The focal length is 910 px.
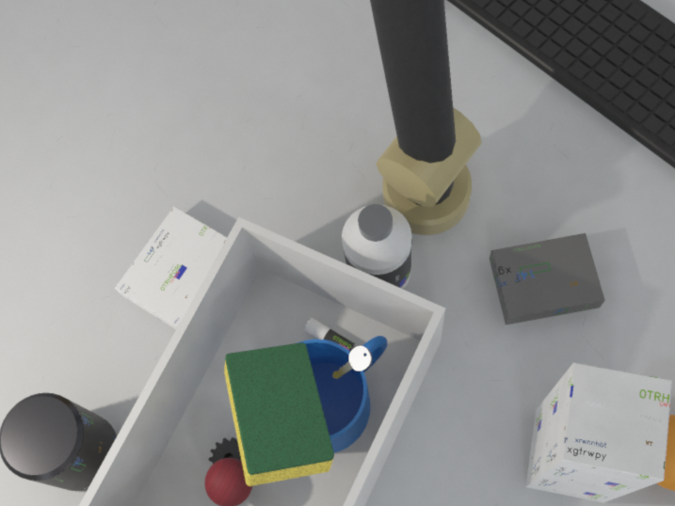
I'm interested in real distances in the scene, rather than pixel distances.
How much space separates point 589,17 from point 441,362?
0.41 m

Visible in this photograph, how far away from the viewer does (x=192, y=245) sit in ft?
2.95

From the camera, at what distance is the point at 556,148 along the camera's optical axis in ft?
3.08

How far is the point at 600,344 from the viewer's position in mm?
868

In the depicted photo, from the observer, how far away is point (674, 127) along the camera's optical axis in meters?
0.92

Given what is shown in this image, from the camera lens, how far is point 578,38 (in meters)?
0.96

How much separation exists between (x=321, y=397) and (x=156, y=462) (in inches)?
6.56

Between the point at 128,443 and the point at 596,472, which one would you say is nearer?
the point at 596,472

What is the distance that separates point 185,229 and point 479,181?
0.30 meters

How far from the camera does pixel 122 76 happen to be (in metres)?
1.00

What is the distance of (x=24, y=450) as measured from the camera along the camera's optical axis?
76.1 cm

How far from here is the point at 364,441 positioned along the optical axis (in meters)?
0.85

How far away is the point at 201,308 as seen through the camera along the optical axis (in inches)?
31.27

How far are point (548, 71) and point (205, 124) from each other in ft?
1.21

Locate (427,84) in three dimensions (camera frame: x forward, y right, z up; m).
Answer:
(0.692, 0.069, 0.129)

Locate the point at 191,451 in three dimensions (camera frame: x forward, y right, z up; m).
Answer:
(0.858, -0.138, -0.188)

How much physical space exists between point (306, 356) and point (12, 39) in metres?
0.55

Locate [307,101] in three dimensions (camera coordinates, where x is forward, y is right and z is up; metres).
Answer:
(0.979, -0.033, 0.164)

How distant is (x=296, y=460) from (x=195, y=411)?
18.9cm
